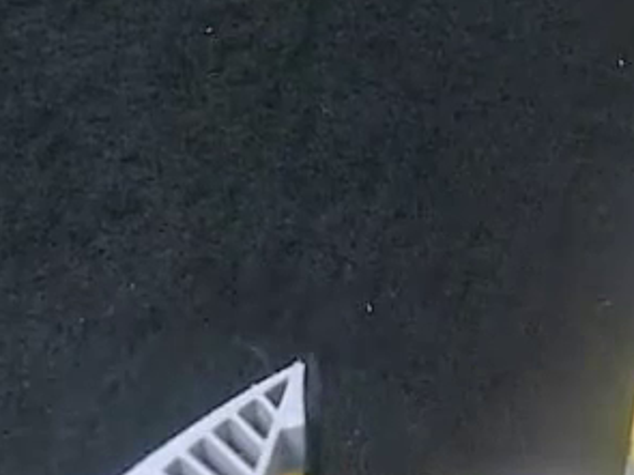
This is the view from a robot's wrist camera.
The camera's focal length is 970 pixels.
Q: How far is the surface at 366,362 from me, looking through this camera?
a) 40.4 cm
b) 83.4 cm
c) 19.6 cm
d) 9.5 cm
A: c) 19.6 cm
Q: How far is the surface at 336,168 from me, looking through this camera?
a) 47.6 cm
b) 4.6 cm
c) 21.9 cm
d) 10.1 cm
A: c) 21.9 cm
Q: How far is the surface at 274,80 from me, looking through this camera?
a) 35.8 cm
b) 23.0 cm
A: b) 23.0 cm
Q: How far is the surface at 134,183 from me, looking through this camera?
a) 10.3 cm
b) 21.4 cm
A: b) 21.4 cm
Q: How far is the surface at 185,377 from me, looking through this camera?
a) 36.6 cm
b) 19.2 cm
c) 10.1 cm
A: b) 19.2 cm
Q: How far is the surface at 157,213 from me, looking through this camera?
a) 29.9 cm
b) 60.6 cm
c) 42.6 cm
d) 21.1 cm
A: d) 21.1 cm
